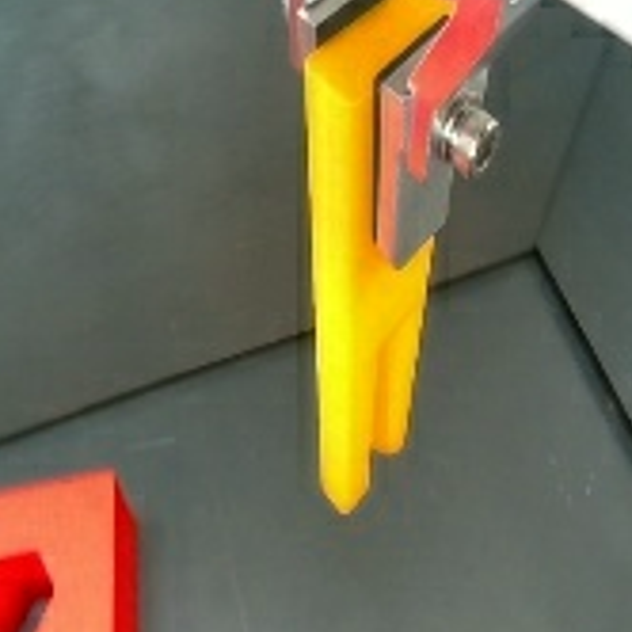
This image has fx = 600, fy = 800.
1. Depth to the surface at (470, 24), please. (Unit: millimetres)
103 mm
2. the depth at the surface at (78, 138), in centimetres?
33.8 cm
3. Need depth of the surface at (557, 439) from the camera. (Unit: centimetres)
36.3 cm
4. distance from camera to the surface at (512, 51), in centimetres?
39.1 cm
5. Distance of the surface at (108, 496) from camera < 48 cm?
Yes
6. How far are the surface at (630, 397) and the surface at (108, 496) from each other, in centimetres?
30.6 cm
